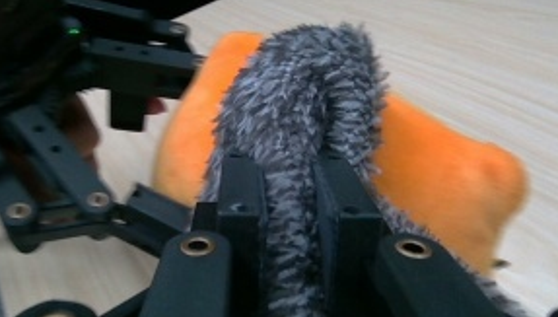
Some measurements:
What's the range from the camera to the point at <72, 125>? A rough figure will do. 18cm, roughly.
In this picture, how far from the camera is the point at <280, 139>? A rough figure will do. Approximately 9cm.
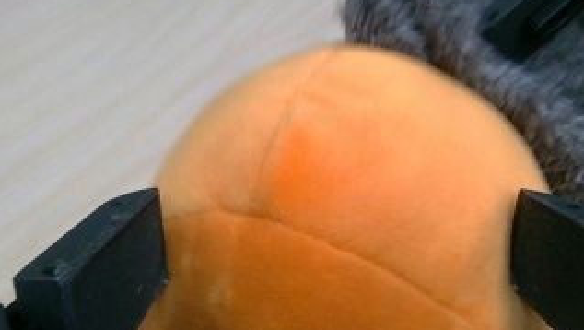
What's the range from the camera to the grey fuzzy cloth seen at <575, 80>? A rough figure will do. 13cm, roughly.
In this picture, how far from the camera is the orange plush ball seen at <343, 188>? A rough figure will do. Approximately 9cm.
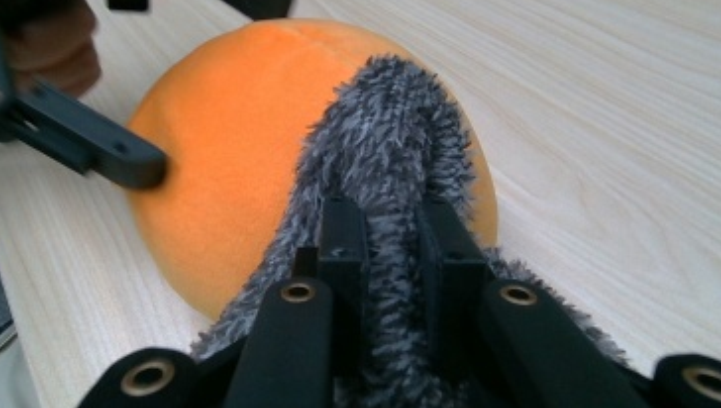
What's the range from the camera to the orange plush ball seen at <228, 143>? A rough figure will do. 13cm, roughly.
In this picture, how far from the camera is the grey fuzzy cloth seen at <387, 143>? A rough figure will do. Approximately 10cm.
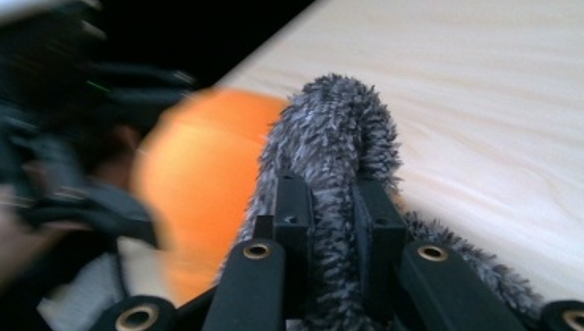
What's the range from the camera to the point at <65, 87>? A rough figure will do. 19cm, roughly.
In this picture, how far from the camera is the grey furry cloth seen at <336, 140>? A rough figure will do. Approximately 9cm.
